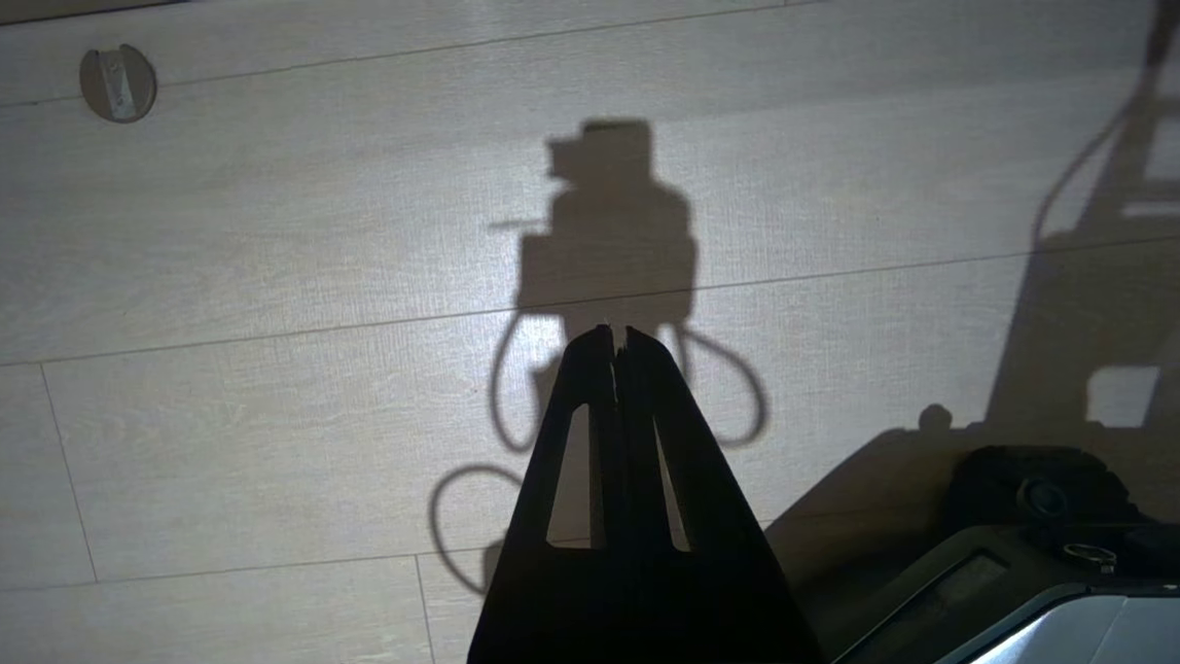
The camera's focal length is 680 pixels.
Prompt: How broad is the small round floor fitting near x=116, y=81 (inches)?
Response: 2.4 in

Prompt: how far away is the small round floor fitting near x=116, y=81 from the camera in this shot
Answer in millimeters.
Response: 503 mm

